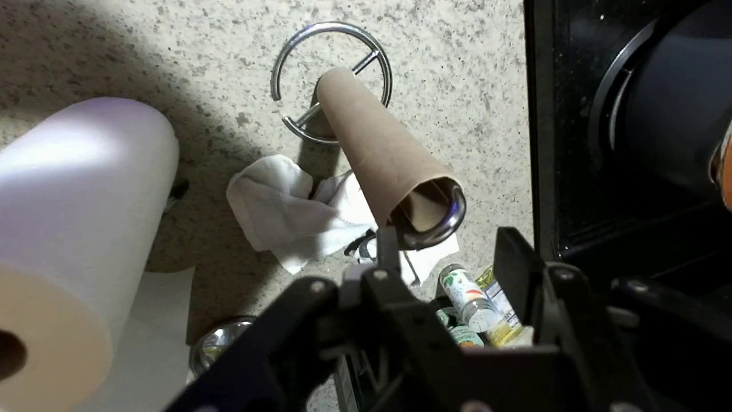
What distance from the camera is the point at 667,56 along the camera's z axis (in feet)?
1.501

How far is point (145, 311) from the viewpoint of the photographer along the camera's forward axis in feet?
1.459

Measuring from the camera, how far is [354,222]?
1.580ft

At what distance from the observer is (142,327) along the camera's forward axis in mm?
421

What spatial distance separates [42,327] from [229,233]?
0.312m

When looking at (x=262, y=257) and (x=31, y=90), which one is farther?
(x=262, y=257)

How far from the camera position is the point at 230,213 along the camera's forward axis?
509 mm

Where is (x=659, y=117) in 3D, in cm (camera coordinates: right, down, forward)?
(32.1, -9.9, 46.6)

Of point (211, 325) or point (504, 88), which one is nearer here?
point (504, 88)

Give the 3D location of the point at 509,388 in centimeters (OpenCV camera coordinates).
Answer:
(2.8, 3.7, 8.5)

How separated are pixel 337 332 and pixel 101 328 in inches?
6.67

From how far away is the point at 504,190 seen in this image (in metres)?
0.598

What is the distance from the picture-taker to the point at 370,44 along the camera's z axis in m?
0.451

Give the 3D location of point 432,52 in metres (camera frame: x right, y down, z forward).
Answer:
(0.072, -0.175, 0.476)

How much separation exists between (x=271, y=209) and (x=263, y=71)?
151 mm

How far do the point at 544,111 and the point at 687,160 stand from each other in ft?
0.514

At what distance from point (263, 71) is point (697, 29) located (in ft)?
1.503

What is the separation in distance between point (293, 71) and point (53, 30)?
0.216m

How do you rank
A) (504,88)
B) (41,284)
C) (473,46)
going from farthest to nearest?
(504,88), (473,46), (41,284)

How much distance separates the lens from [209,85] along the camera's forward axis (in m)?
0.434

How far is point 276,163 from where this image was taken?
0.472 m

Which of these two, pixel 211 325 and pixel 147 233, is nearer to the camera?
pixel 147 233

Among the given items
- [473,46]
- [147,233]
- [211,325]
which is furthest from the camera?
[211,325]
